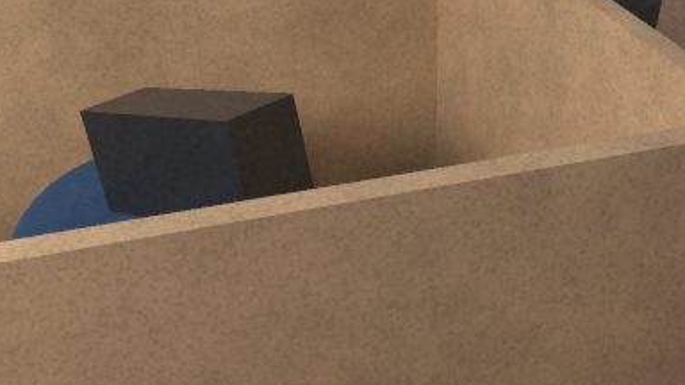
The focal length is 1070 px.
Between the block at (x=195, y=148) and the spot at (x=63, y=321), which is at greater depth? The block at (x=195, y=148).
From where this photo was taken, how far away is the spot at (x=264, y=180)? Around 58.5 centimeters.
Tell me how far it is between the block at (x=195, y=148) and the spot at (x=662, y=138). Around 26.3 centimeters.
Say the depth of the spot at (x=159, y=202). Around 63.6 centimeters.
